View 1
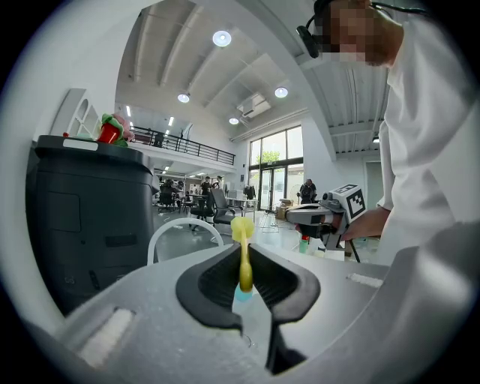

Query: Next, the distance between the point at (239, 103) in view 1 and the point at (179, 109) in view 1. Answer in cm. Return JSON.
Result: {"estimate_cm": 288}
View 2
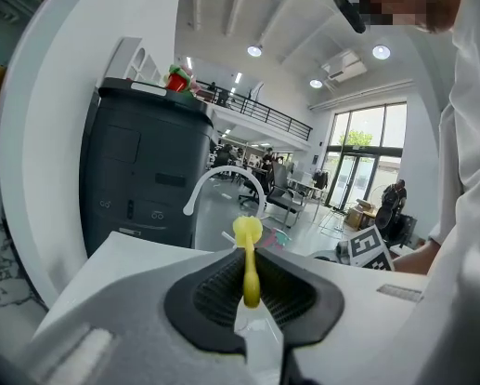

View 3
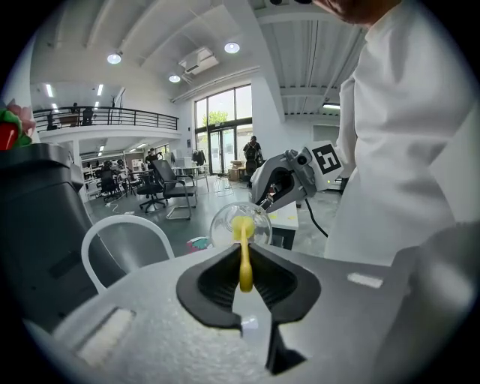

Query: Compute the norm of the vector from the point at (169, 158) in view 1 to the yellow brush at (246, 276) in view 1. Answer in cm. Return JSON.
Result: {"estimate_cm": 567}
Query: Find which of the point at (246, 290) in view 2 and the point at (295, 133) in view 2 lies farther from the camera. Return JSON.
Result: {"estimate": "point at (295, 133) in view 2"}
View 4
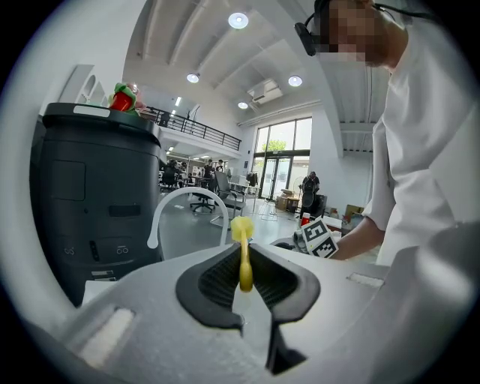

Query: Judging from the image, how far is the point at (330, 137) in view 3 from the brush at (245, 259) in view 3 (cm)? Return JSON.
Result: {"estimate_cm": 495}
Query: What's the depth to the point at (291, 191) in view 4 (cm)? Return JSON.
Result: {"estimate_cm": 420}
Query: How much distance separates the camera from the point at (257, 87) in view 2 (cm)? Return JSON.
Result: {"estimate_cm": 477}
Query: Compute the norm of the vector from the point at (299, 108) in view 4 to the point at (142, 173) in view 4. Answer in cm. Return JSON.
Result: {"estimate_cm": 551}
